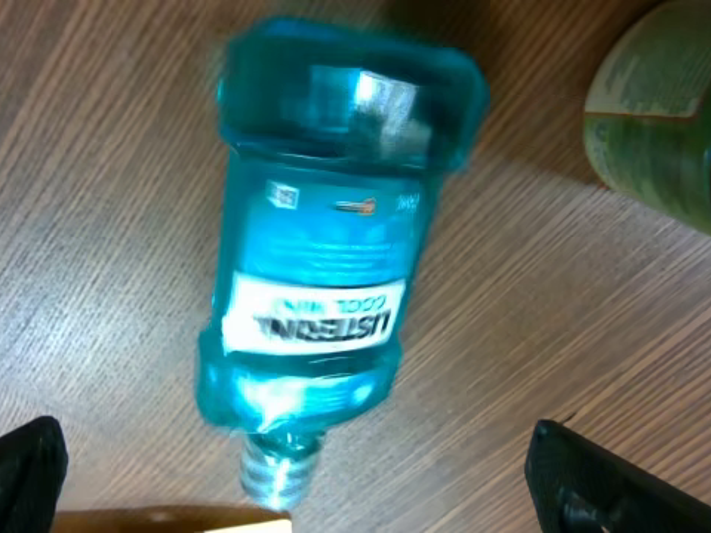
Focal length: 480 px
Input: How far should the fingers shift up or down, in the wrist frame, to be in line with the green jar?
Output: up: 2.3 inches
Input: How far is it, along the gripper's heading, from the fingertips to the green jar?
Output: about 2.1 inches
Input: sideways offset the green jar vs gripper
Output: right: 3.7 inches
